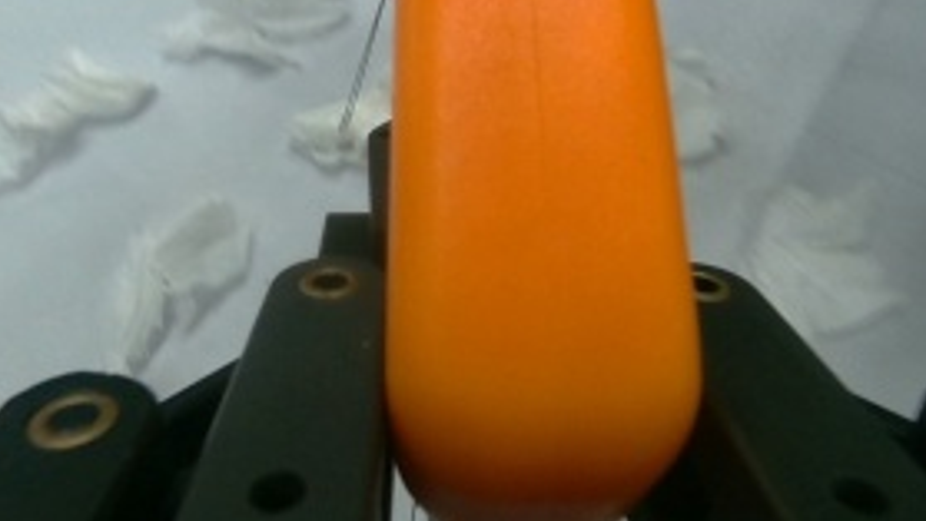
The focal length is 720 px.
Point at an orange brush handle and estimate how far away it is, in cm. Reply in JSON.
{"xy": [539, 320], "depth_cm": 6.6}
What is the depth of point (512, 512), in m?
0.068
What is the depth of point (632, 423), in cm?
6.5
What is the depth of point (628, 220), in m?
0.070
